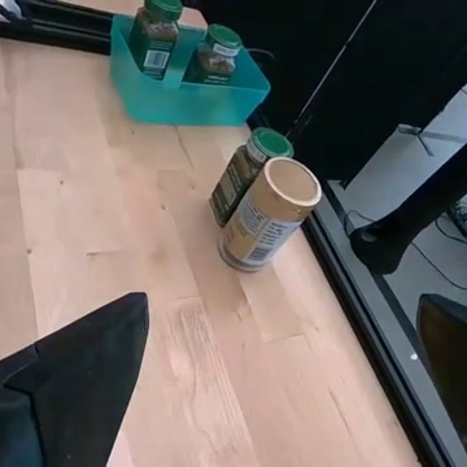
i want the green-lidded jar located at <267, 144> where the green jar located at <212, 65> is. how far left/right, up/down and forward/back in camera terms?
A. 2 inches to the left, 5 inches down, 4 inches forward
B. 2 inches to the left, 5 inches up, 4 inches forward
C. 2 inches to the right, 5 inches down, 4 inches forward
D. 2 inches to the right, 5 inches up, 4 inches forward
B. 2 inches to the left, 5 inches up, 4 inches forward
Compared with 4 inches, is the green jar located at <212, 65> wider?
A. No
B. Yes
A. No
